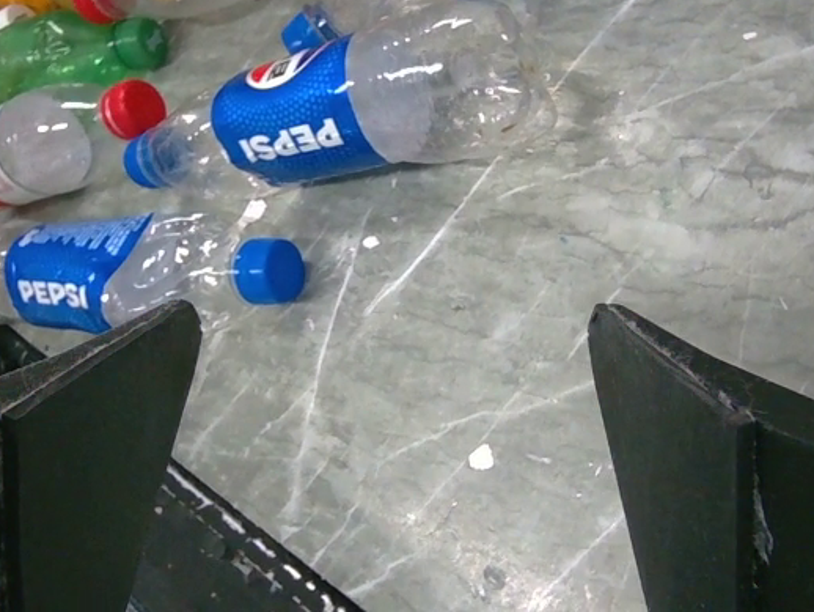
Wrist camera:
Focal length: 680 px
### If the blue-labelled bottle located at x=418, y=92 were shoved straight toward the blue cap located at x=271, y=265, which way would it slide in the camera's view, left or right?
Left

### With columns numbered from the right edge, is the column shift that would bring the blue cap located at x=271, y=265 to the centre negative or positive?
Negative

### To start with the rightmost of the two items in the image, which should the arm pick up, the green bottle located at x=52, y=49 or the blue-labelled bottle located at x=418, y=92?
The blue-labelled bottle

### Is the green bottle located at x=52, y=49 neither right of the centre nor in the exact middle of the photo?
Yes

